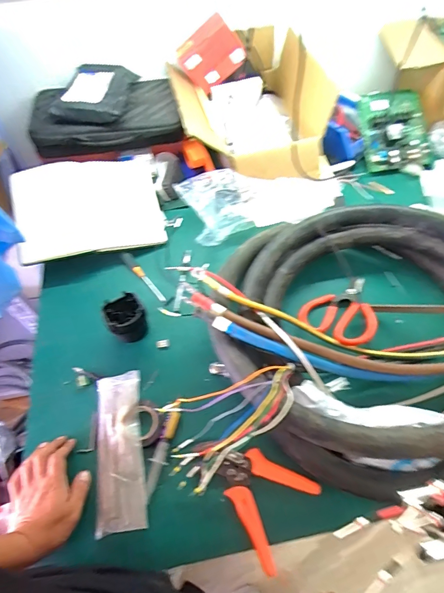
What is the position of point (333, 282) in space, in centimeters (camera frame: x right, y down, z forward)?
(22.2, -2.7, 71.8)

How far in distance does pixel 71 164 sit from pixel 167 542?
74.2cm

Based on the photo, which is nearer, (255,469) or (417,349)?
(255,469)

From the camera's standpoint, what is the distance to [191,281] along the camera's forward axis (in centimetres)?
63.8

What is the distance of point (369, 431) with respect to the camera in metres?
0.48

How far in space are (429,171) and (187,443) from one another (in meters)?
0.83

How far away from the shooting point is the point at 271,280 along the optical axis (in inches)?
26.18

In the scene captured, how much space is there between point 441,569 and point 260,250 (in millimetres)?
1215

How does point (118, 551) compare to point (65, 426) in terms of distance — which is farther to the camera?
point (65, 426)

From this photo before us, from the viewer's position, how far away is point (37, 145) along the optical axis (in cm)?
83.6

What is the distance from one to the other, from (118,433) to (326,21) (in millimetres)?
1024

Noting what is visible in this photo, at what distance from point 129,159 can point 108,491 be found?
0.71 meters

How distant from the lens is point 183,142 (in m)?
0.83

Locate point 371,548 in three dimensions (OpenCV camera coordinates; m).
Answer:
(0.492, 0.830, 1.194)

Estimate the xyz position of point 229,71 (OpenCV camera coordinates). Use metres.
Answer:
(0.019, -0.546, 0.878)

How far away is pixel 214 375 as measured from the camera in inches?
24.80

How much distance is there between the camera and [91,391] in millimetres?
627

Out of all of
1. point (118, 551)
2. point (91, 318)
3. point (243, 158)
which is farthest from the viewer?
point (243, 158)

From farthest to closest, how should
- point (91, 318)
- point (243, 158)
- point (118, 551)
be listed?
point (243, 158) > point (91, 318) > point (118, 551)

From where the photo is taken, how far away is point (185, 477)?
0.53 metres

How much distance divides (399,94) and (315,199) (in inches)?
15.69

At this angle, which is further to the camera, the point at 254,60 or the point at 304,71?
the point at 254,60

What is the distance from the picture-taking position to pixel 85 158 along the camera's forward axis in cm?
83.4
